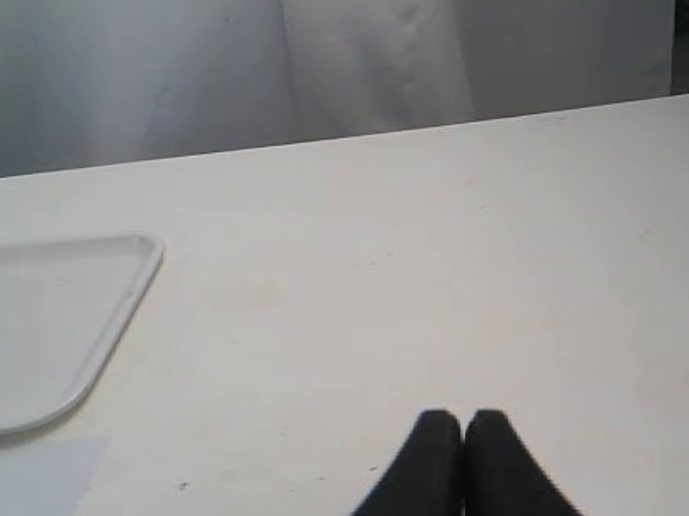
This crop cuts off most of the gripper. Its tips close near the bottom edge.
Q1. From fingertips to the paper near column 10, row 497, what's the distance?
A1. It measures 326 mm.

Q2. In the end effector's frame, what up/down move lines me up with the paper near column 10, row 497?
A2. The gripper should go 143 mm down.

